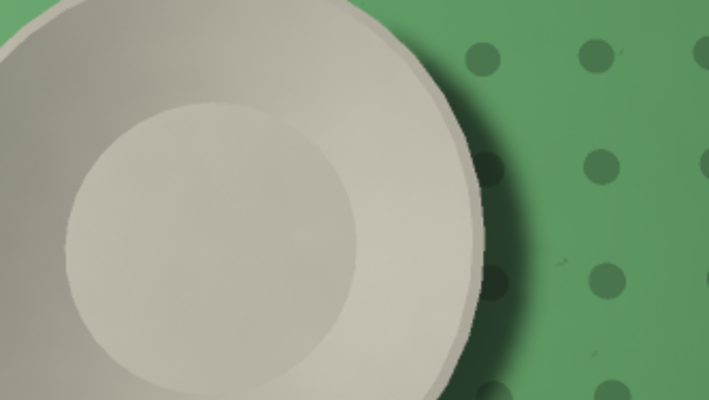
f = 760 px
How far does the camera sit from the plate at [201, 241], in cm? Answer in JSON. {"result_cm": 21.5}
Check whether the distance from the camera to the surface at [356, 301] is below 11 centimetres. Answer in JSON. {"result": false}
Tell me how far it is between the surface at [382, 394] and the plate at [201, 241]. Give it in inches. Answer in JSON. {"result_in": 2.7}
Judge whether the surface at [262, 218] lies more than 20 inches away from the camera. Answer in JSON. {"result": false}
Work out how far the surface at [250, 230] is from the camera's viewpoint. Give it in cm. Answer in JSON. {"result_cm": 21.6}
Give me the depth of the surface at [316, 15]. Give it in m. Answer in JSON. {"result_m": 0.209}
